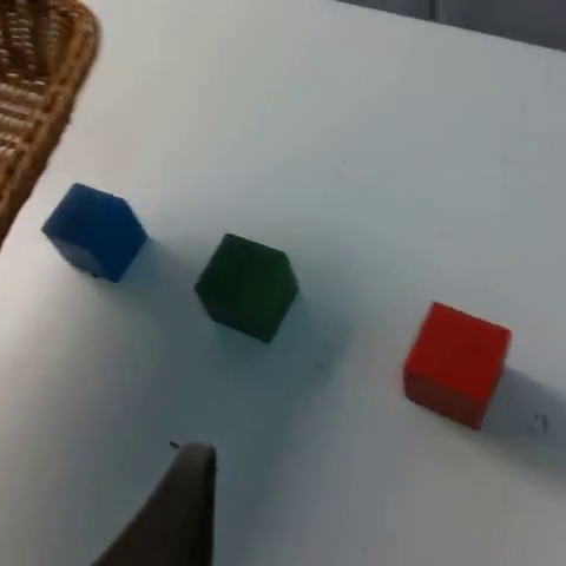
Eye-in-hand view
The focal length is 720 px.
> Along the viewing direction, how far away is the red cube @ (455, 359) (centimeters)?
The depth is 43.2cm.
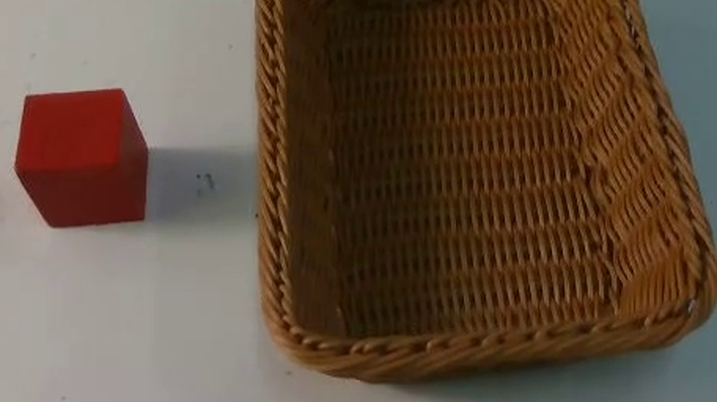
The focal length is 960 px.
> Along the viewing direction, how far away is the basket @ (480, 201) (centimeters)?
The depth is 51.1cm.
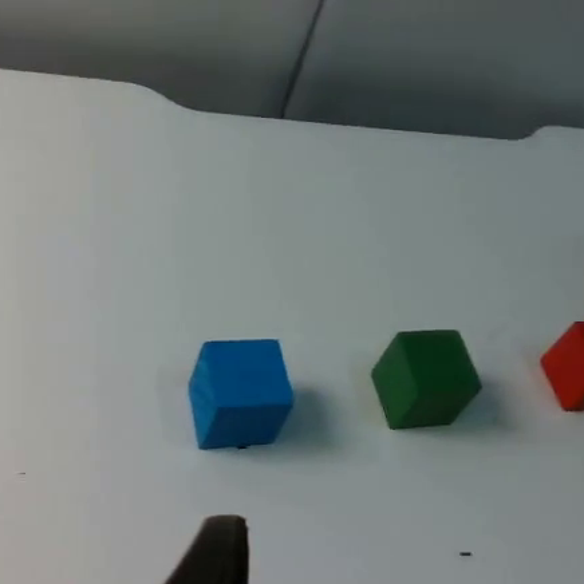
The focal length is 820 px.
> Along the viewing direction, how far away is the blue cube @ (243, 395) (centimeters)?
The depth is 48.5cm.
